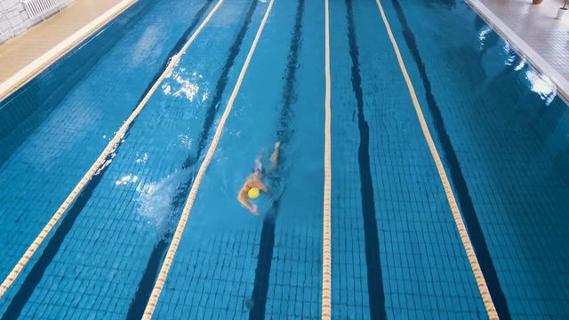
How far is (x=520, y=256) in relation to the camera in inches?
116

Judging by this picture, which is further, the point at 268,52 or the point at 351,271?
the point at 268,52

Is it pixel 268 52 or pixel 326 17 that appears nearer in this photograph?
pixel 268 52

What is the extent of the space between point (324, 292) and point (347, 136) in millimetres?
1977

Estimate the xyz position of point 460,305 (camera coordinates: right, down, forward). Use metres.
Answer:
(1.33, 1.10, 2.65)

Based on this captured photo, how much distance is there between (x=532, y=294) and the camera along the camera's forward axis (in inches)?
106

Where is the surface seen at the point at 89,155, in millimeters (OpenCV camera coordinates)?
(-2261, -57, 4039)

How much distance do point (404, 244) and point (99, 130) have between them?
3.78 meters

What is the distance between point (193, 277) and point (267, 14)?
217 inches

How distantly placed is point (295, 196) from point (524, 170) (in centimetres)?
241

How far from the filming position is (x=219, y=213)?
339cm

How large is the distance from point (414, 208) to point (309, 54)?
326 centimetres

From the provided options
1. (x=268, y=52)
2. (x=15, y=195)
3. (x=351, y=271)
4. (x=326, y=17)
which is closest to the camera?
(x=351, y=271)

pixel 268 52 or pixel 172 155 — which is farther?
pixel 268 52

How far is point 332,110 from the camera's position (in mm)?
4523

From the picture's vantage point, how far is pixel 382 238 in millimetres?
3111

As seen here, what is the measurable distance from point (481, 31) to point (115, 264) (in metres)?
6.49

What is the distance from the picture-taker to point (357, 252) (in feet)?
9.89

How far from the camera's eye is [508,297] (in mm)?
2697

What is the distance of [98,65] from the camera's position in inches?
218

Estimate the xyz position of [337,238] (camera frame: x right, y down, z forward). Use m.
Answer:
(0.47, 0.71, 3.13)

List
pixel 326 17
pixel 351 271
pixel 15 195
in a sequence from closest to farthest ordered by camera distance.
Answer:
pixel 351 271, pixel 15 195, pixel 326 17

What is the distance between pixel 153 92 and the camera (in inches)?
197
